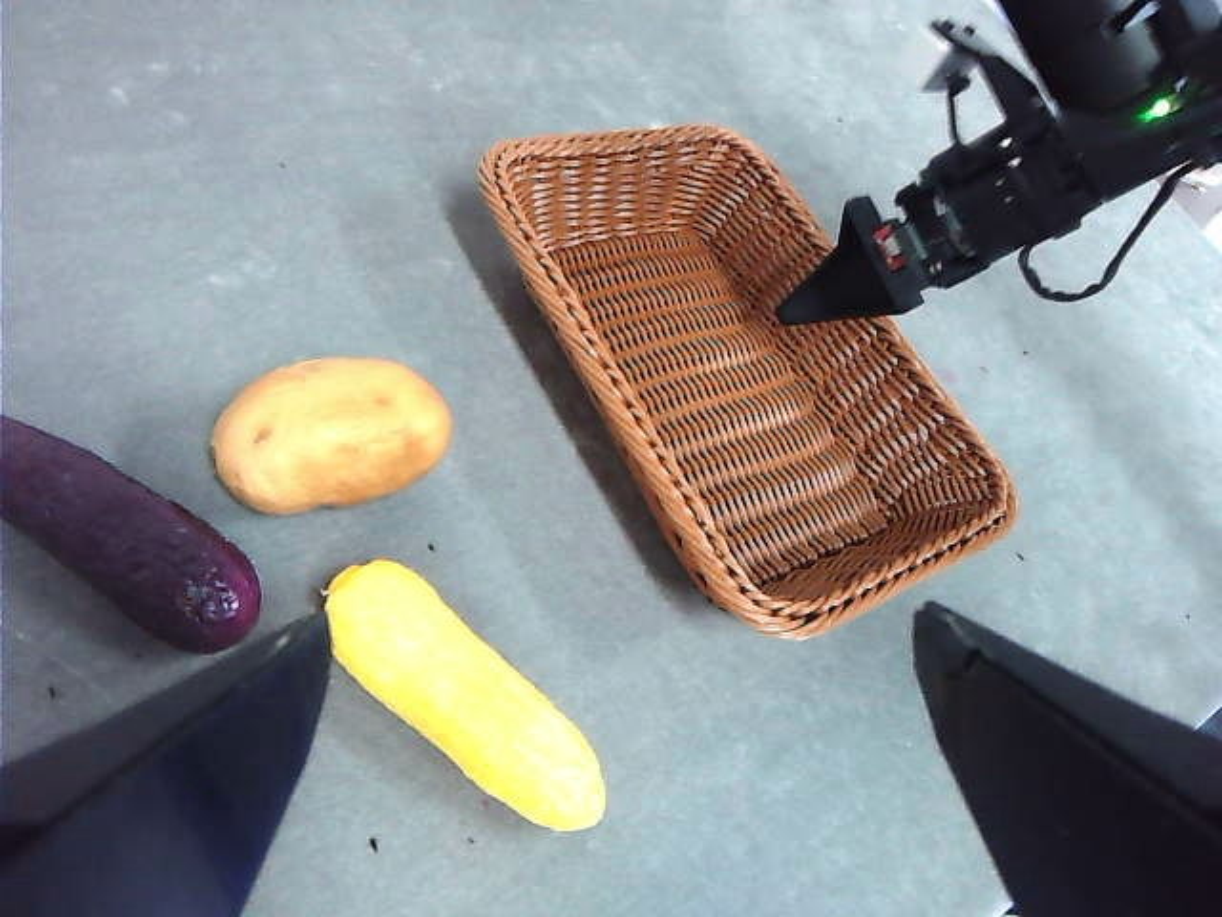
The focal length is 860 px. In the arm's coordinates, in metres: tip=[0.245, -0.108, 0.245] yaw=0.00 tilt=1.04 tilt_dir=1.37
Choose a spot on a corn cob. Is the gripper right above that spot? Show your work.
Corn cob: pixel (463, 692)
Where the gripper would land: (414, 913)
Error right in the picture ~ 0.003 m
Error up in the picture ~ 0.067 m
Picture right, in the arm's axes = (cos(yaw), sin(yaw)) = (cos(0.00), sin(0.00)) = (1.000, 0.000)
Picture up, in the arm's axes = (-sin(yaw), cos(yaw)) = (0.000, 1.000)
Move = error right * picture right + error up * picture up = 0.003 * (1.000, 0.000) + 0.067 * (0.000, 1.000) = (0.003, 0.067) m
New position = tip + move = (0.245, -0.108) + (0.003, 0.067) = (0.248, -0.041) m
Length of the move = sqrt(0.003**2 + 0.067**2) = 0.067 m
Lined up (within 0.02 m)? 0.067 >= 0.02, so no
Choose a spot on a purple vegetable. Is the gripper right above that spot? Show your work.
Purple vegetable: pixel (126, 541)
Where the gripper would land: (414, 913)
Error right in the picture ~ -0.122 m
Error up in the picture ~ 0.106 m
Picture right, in the arm's axes = (cos(yaw), sin(yaw)) = (cos(0.00), sin(0.00)) = (1.000, 0.000)
Picture up, in the arm's axes = (-sin(yaw), cos(yaw)) = (0.000, 1.000)
Move = error right * picture right + error up * picture up = -0.122 * (1.000, 0.000) + 0.106 * (0.000, 1.000) = (-0.122, 0.106) m
New position = tip + move = (0.245, -0.108) + (-0.122, 0.106) = (0.123, -0.002) m
Length of the move = sqrt((-0.122)**2 + 0.106**2) = 0.162 m
Lined up (within 0.02 m)? 0.162 >= 0.02, so no
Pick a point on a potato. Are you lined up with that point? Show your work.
Potato: pixel (333, 436)
Where the gripper would land: (414, 913)
Error right in the picture ~ -0.062 m
Error up in the picture ~ 0.158 m
Picture right, in the arm's axes = (cos(yaw), sin(yaw)) = (cos(0.00), sin(0.00)) = (1.000, 0.000)
Picture up, in the arm's axes = (-sin(yaw), cos(yaw)) = (0.000, 1.000)
Move = error right * picture right + error up * picture up = -0.062 * (1.000, 0.000) + 0.158 * (0.000, 1.000) = (-0.062, 0.158) m
New position = tip + move = (0.245, -0.108) + (-0.062, 0.158) = (0.183, 0.050) m
Length of the move = sqrt((-0.062)**2 + 0.158**2) = 0.170 m
Lined up (within 0.02 m)? 0.170 >= 0.02, so no
